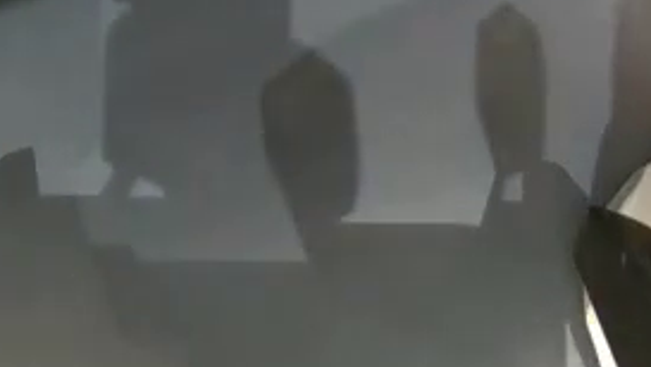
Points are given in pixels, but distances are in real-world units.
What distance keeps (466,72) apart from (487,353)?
5.6 centimetres

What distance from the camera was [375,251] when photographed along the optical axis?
0.519 ft

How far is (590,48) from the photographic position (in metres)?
0.165

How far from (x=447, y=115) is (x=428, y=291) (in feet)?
0.115

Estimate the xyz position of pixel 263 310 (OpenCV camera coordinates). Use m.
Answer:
(-0.012, 0.025, 0.155)

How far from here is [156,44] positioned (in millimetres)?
160

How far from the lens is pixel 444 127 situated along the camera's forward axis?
0.532ft

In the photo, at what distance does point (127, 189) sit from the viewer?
0.156 metres

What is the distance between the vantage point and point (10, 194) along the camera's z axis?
154 mm

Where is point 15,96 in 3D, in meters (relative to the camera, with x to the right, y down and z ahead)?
(-0.063, -0.018, 0.156)

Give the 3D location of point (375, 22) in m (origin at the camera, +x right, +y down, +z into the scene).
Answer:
(0.009, -0.031, 0.164)

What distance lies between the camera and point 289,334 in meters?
0.155

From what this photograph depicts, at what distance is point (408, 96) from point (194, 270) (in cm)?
5.5

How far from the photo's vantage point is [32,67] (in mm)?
157

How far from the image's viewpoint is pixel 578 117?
0.538 ft

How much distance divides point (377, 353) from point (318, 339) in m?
0.012

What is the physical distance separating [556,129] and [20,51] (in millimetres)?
108
